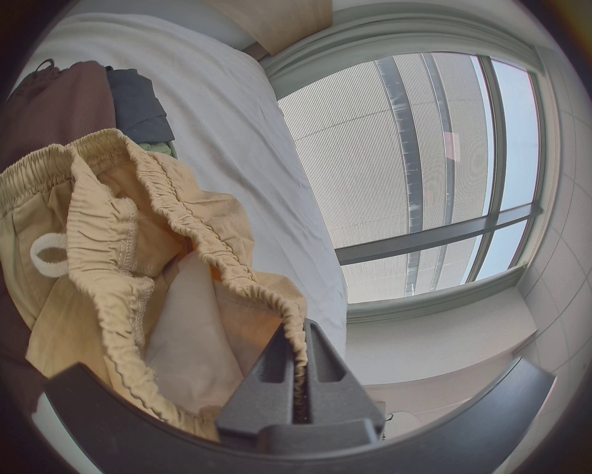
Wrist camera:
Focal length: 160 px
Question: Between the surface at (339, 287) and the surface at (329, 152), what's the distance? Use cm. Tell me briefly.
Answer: About 101.4 cm apart.

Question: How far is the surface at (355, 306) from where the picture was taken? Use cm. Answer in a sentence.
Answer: Its depth is about 172.0 cm.

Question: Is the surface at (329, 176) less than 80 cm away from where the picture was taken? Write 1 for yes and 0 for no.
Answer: 0

